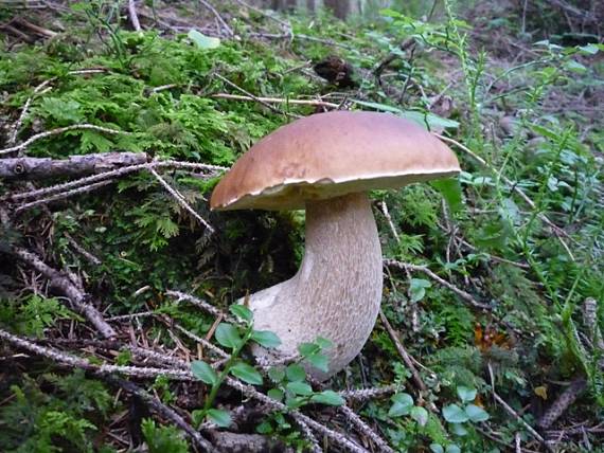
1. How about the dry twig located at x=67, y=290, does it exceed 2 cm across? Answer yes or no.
no
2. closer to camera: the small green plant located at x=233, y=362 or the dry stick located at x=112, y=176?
It's the small green plant.
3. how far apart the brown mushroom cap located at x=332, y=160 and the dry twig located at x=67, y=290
Around 16.7 cm.
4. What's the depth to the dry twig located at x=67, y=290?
The dry twig located at x=67, y=290 sits about 38.3 cm away.
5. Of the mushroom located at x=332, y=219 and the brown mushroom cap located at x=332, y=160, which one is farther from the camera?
The mushroom is deeper.
